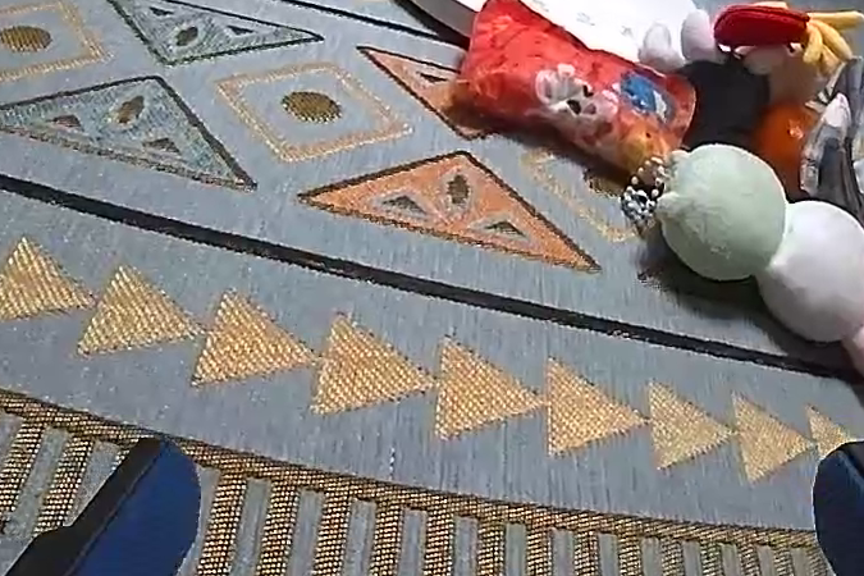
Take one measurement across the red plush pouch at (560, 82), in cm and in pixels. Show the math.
Real size ~ 8.2 cm
Edges: (468, 44), (683, 133)
Apparent size = sqrt((683 - 468)**2 + (133 - 44)**2) = 233 px
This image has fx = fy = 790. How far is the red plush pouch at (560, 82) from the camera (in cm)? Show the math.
Depth = focal length * real size / apparent size = 790 * 8.2 / 233 = 27.8 cm
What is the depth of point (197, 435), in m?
0.15
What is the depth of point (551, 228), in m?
0.23
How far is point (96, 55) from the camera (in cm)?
22.3
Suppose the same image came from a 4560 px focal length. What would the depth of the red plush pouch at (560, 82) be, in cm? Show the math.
Depth = focal length * real size / apparent size = 4560 * 8.2 / 233 = 160.5 cm
